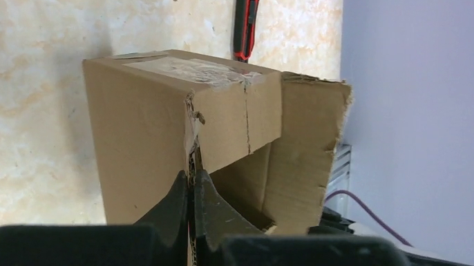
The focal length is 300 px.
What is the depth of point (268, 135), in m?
0.210
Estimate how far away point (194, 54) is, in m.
0.289
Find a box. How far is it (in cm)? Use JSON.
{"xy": [179, 103], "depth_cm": 15.9}
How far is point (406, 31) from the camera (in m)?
0.595
